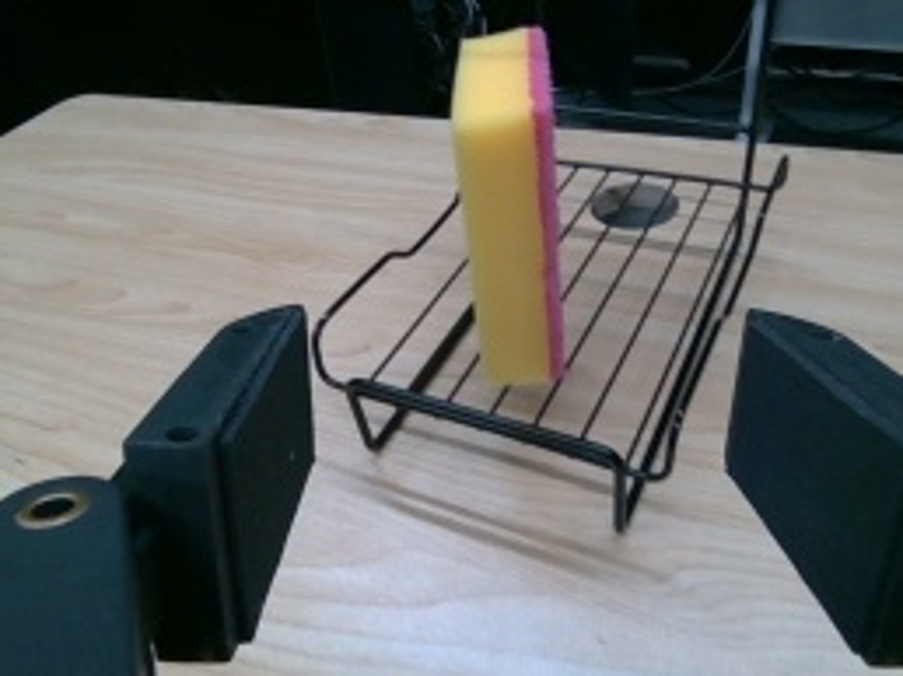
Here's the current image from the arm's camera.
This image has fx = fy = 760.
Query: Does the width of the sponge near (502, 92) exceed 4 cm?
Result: nope
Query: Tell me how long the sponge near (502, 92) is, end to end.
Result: About 12 cm.
